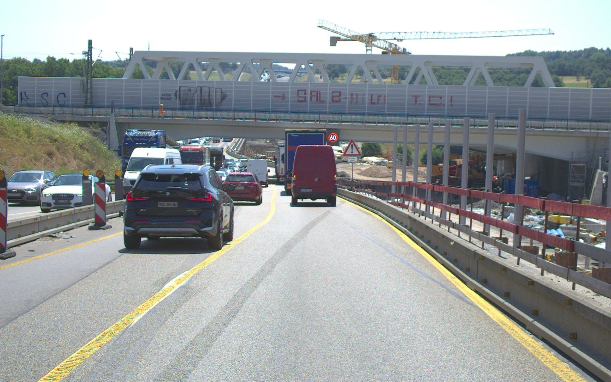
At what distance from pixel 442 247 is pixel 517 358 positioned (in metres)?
10.6

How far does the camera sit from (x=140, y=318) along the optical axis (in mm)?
10982

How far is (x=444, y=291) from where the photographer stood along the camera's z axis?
45.6 feet

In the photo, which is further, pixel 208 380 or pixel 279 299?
pixel 279 299

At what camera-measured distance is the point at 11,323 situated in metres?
10.5

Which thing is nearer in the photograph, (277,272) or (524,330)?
(524,330)

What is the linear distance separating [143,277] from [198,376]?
7.17 metres

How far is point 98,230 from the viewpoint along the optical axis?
25778 millimetres

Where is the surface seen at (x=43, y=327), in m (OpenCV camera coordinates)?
(-2.48, 1.33, 10.42)

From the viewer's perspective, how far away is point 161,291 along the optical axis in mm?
13352

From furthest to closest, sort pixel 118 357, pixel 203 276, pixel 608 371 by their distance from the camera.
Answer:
pixel 203 276, pixel 118 357, pixel 608 371

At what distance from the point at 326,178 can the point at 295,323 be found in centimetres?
3591

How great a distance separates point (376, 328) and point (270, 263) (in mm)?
7245

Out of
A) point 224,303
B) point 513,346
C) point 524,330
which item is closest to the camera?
point 513,346

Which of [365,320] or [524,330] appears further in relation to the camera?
[365,320]

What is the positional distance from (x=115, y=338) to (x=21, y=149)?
6454 centimetres

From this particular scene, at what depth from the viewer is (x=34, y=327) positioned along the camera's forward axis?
10.4m

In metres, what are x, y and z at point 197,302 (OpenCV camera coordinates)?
(-1.20, 1.30, 12.31)

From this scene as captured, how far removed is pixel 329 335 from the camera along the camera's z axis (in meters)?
10.0

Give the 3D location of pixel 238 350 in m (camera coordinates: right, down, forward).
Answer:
(-0.55, 1.37, 9.21)

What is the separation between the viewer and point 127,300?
12.5m

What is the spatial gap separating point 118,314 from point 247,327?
1514mm

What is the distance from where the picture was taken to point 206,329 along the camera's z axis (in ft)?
33.7
